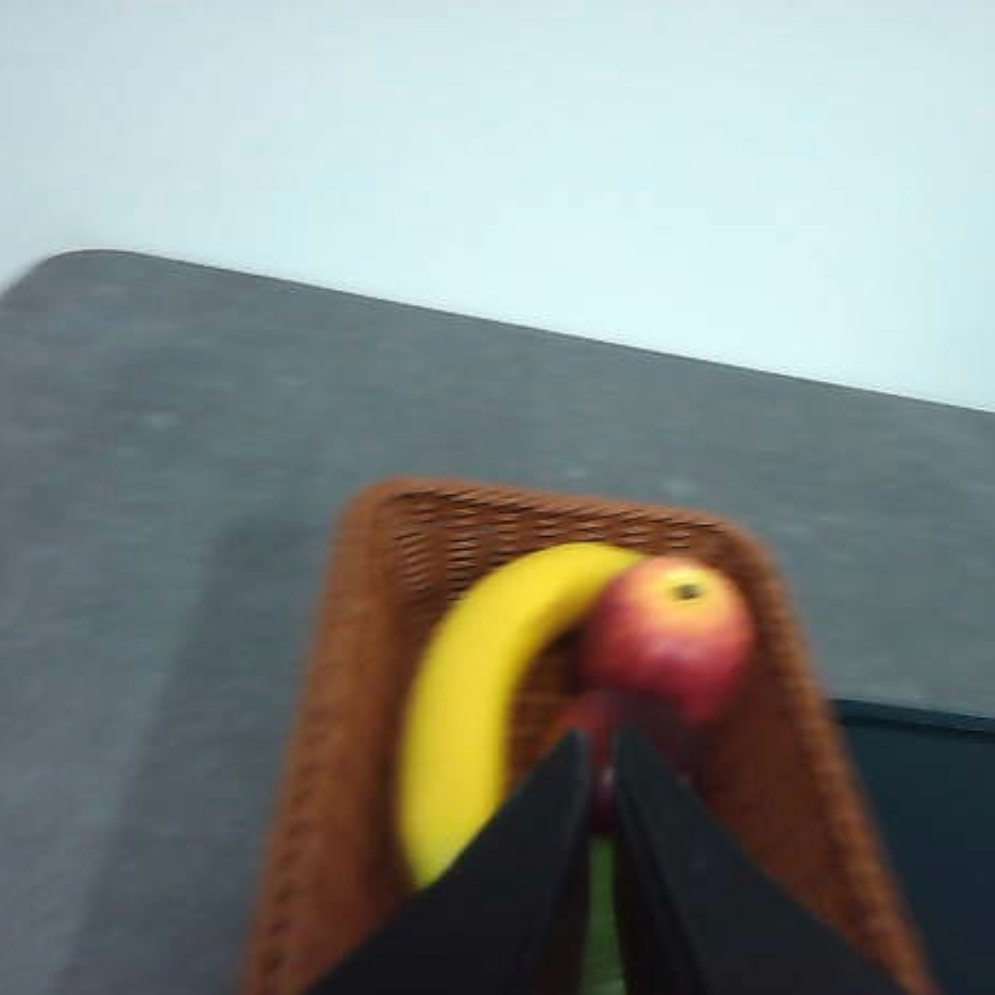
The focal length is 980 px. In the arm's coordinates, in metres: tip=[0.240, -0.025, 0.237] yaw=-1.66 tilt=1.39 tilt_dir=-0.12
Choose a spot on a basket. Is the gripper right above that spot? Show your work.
Basket: at (334, 714)
Going straight down, the gripper lands: below the image
Error right in the image ≈ -0.061 m
Error up in the image ≈ 0.156 m
Image right, in the arm's axes = (cos(yaw), sin(yaw)) = (cos(-1.66), sin(-1.66)) = (-0.089, -0.996)
Image up, in the arm's axes = (-sin(yaw), cos(yaw)) = (0.996, -0.089)
Move = error right * image right + error up * image up = -0.061 * (-0.089, -0.996) + 0.156 * (0.996, -0.089) = (0.161, 0.047) m
Target = tip + move = (0.240, -0.025) + (0.161, 0.047) = (0.401, 0.022) m
Length of the move = sqrt(0.161^2 + 0.047^2) = 0.168 m
Lined up (within 0.02 m)? 0.168 >= 0.02, so no
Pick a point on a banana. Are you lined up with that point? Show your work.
Banana: at (467, 705)
Going straight down, the gripper lands: below the image
Error right in the image ≈ -0.019 m
Error up in the image ≈ 0.179 m
Image right, in the arm's axes = (cos(yaw), sin(yaw)) = (cos(-1.66), sin(-1.66)) = (-0.089, -0.996)
Image up, in the arm's axes = (-sin(yaw), cos(yaw)) = (0.996, -0.089)
Move = error right * image right + error up * image up = -0.019 * (-0.089, -0.996) + 0.179 * (0.996, -0.089) = (0.180, 0.003) m
Target = tip + move = (0.240, -0.025) + (0.180, 0.003) = (0.420, -0.022) m
Length of the move = sqrt(0.180^2 + 0.003^2) = 0.180 m
Lined up (within 0.02 m)? 0.180 >= 0.02, so no
